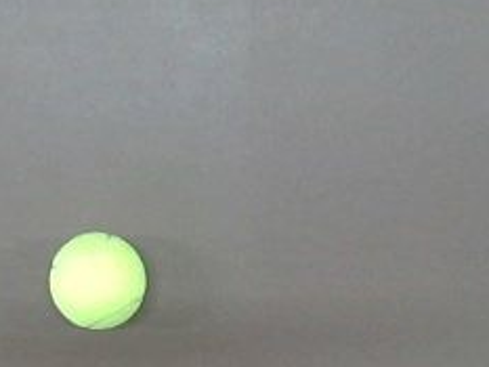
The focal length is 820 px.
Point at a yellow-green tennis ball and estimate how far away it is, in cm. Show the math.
Location: (97, 275)
Endpoints: (98, 233), (98, 328)
Size in pixels = 328 - 233 = 95 px
Real size ≈ 6.3 cm
Distance from the camera = focal length · real size / size in pixels = 820 · 6.3 / 95 = 54.4 cm
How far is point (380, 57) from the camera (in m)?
0.549
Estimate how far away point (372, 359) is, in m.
0.578
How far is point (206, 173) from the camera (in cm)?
56.4
